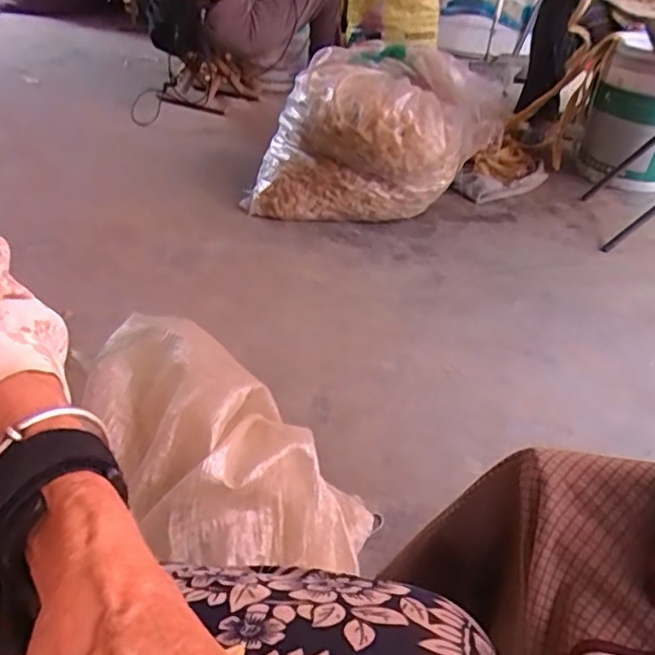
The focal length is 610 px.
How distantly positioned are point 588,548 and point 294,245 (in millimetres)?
1153

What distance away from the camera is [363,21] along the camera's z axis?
2380mm

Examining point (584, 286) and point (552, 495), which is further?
point (584, 286)

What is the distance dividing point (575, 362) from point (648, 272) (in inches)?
19.34

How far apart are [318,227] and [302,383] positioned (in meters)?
0.564

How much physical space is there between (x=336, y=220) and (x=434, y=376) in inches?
22.69

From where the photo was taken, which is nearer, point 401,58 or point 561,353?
point 561,353

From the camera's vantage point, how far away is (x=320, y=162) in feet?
4.641

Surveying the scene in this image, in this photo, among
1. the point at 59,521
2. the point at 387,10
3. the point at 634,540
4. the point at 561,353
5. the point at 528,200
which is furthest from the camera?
the point at 387,10

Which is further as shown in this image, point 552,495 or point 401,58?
point 401,58

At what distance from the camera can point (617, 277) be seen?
53.78 inches

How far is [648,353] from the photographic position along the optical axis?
1.059 metres

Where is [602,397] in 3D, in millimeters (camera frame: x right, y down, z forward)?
(457, 117, 1009)

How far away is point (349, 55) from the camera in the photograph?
1.481 m

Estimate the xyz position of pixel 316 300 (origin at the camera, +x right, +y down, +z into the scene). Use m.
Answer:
(-0.021, -0.052, 1.164)

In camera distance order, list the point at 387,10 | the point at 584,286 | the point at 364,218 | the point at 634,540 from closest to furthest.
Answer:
the point at 634,540 < the point at 584,286 < the point at 364,218 < the point at 387,10

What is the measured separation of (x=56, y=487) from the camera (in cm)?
21.2

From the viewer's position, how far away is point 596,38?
164.6 cm

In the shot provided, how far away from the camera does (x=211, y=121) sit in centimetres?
231.0

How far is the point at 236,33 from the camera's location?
6.441 ft

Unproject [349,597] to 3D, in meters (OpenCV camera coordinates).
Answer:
(0.011, 0.136, 0.306)

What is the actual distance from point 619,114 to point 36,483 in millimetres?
1910

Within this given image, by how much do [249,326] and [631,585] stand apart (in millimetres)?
879
